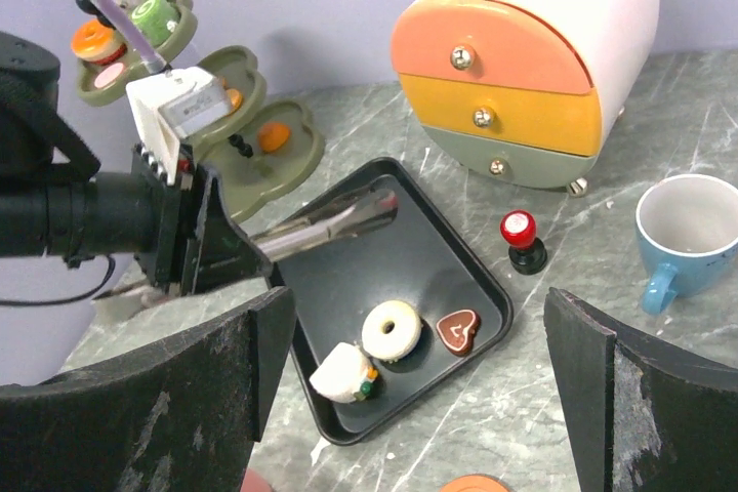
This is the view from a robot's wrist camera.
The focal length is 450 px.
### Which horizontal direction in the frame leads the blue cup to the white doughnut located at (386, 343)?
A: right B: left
B: left

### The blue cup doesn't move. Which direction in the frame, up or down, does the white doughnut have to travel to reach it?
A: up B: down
A: up

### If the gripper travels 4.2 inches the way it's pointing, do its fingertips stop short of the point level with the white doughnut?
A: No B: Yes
B: Yes

